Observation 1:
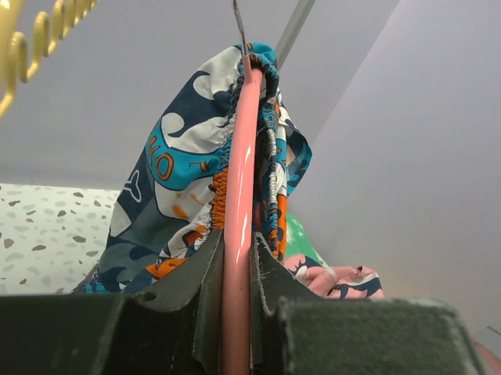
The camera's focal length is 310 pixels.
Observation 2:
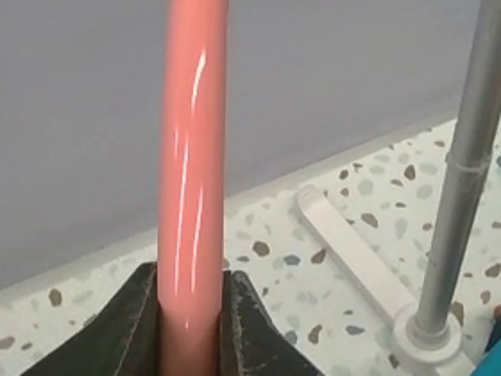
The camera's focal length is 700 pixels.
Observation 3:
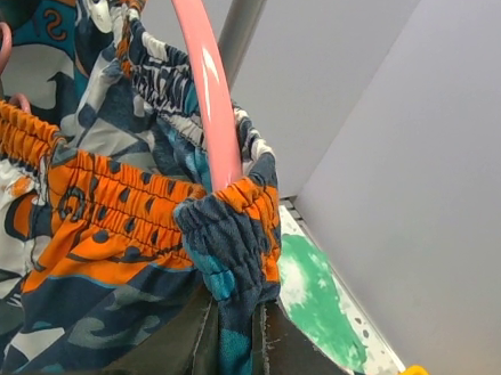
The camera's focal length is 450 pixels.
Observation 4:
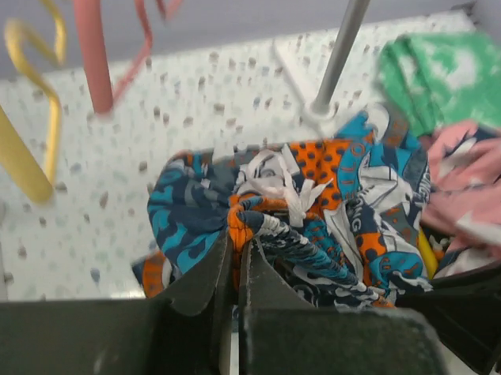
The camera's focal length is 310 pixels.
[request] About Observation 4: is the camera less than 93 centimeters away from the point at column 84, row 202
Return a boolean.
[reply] True
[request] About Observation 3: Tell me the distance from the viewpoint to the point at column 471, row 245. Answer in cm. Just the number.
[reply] 67.4
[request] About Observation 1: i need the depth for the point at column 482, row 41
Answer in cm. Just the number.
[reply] 68.2
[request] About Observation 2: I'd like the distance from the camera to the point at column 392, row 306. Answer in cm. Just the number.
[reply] 61.8
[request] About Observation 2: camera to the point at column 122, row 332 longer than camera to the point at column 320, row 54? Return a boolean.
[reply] False
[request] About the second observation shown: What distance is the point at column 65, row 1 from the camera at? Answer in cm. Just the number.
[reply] 49.7
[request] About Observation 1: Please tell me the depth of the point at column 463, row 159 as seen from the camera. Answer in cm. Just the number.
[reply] 69.4
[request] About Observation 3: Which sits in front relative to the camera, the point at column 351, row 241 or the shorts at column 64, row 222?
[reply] shorts at column 64, row 222
